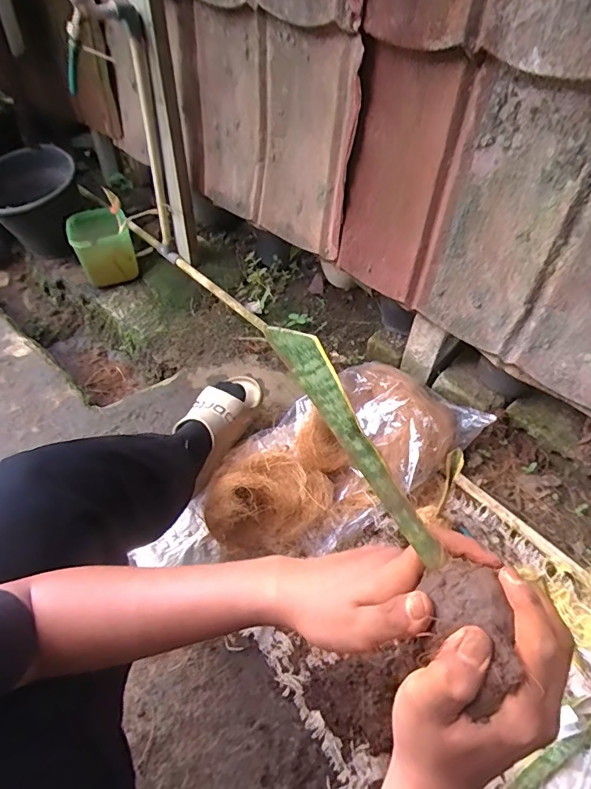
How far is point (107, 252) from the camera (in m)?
1.25
